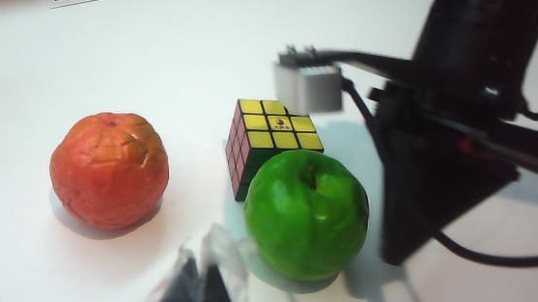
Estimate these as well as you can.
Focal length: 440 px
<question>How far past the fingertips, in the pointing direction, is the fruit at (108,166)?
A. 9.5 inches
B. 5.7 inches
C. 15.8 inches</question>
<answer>B</answer>
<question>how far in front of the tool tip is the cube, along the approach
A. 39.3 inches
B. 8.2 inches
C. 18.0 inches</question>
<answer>B</answer>
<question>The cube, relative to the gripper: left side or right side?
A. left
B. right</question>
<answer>B</answer>
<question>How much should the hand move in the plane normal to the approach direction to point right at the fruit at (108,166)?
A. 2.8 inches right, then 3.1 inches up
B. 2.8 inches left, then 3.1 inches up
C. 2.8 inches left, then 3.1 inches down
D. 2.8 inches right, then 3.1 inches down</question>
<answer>C</answer>
